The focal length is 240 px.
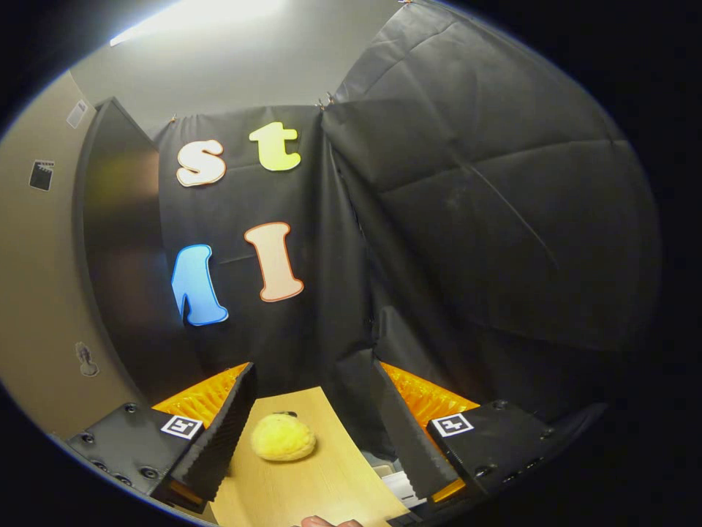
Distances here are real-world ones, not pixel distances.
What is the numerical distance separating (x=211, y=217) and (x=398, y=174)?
0.623 m

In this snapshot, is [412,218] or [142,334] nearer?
[142,334]

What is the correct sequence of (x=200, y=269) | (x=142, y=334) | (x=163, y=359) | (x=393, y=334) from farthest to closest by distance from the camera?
(x=393, y=334) > (x=200, y=269) > (x=163, y=359) > (x=142, y=334)

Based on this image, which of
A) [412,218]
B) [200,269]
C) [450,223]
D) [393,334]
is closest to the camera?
[450,223]

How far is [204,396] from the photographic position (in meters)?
0.081

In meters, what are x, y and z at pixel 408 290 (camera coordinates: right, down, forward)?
(0.168, 0.086, 0.658)

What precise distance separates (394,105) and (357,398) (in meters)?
1.159

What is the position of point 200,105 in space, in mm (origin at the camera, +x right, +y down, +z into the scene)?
(-611, -815, 634)

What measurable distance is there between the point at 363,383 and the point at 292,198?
34.55 inches

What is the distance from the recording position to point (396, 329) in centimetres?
78.7

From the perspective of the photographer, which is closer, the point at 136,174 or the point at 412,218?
the point at 136,174

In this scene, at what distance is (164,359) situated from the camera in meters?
0.290

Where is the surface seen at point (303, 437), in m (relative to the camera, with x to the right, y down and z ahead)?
(-0.086, 0.454, 0.388)

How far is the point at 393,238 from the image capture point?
66.5 centimetres

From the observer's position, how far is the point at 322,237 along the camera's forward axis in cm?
87.3

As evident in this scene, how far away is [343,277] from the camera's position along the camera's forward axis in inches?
34.21

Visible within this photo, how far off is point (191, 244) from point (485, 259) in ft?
2.727

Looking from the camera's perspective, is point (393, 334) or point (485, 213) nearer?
point (485, 213)

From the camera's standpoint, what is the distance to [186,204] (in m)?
0.641

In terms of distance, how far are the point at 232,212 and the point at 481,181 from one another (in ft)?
2.470

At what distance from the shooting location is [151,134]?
53.2 centimetres

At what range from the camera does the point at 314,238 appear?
0.871 metres

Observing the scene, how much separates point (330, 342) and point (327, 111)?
1.129 meters
